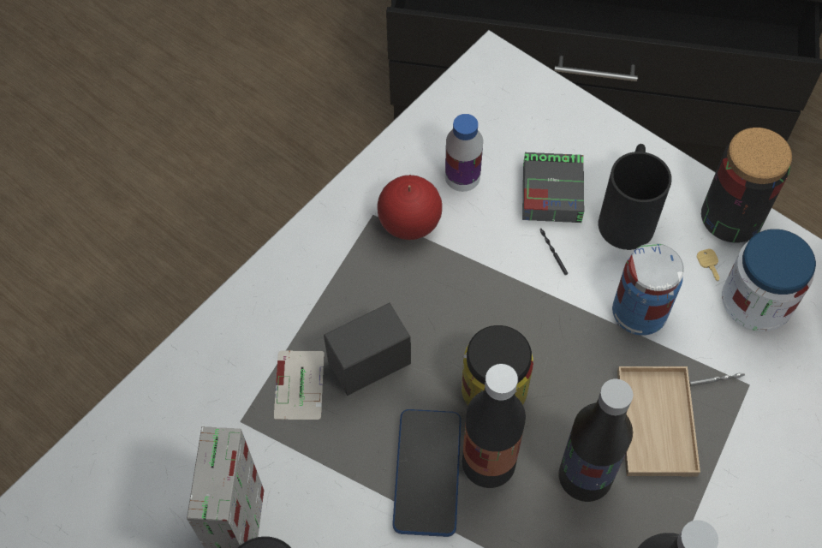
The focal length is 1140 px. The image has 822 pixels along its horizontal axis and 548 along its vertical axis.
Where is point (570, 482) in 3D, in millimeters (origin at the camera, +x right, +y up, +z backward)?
(171, -224, -1228)

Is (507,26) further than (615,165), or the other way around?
(507,26)

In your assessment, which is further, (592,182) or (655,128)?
(655,128)

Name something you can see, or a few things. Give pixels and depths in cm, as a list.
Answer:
- phone [427, 473]: 126.4 cm
- key [708, 261]: 139.7 cm

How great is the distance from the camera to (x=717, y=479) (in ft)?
4.156

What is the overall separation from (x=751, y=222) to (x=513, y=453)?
428 mm

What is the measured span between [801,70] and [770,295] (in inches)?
40.50

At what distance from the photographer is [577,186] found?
1.424m

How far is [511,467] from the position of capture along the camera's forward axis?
1229 millimetres

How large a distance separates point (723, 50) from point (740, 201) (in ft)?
2.986

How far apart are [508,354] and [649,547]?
0.284 meters

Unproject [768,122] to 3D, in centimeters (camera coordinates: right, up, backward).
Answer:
(72.5, 30.7, -232.1)

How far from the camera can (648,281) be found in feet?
4.128

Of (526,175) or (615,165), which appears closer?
(615,165)

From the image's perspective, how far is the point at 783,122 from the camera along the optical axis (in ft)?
7.590

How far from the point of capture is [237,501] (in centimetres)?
110.3

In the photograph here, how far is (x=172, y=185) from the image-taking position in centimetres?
258.7

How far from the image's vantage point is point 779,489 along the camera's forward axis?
126.1 cm
